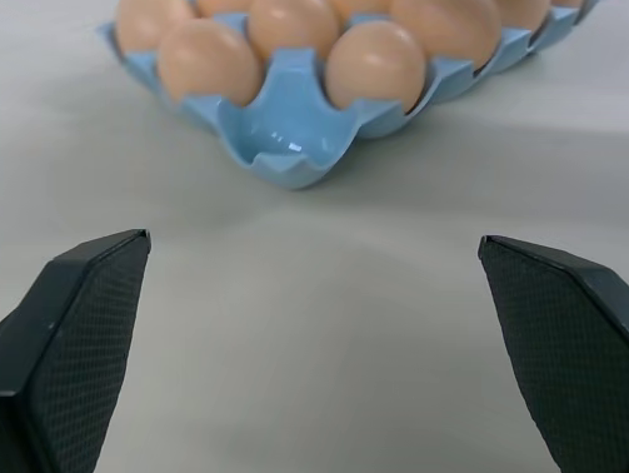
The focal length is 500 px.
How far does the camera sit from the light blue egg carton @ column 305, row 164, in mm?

174 mm from the camera.

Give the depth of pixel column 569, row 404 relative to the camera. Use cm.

About 7.7 cm.

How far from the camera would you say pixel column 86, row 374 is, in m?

The depth is 0.069 m.

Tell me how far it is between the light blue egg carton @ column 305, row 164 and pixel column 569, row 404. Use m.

About 0.117 m.

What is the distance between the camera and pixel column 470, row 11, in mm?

About 210 mm.

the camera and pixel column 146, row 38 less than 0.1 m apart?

no

